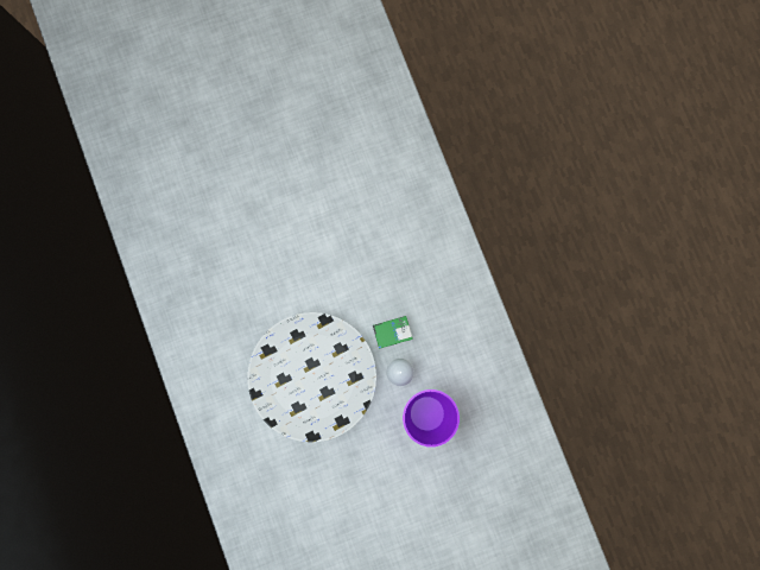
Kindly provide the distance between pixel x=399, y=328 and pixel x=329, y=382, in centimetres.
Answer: 13.9
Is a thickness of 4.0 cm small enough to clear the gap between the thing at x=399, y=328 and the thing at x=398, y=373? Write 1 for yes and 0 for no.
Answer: 0
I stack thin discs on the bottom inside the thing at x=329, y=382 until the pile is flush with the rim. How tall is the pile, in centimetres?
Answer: 1.3
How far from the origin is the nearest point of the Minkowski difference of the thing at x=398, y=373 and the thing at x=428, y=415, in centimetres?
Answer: 2.4
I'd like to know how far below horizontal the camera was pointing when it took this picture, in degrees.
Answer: 84
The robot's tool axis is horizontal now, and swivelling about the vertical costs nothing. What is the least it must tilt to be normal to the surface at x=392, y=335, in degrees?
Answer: 90
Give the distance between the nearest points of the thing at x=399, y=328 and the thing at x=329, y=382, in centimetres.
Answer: 1.3
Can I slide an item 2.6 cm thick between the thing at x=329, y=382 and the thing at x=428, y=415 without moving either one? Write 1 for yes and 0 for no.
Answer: 1
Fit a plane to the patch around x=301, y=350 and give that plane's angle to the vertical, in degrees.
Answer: 90
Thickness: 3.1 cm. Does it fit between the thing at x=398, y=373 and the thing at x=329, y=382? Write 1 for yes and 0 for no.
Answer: 0
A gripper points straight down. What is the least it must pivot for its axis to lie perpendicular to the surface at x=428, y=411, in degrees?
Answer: 0
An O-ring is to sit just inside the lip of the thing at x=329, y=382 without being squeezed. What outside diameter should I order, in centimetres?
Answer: 19.3
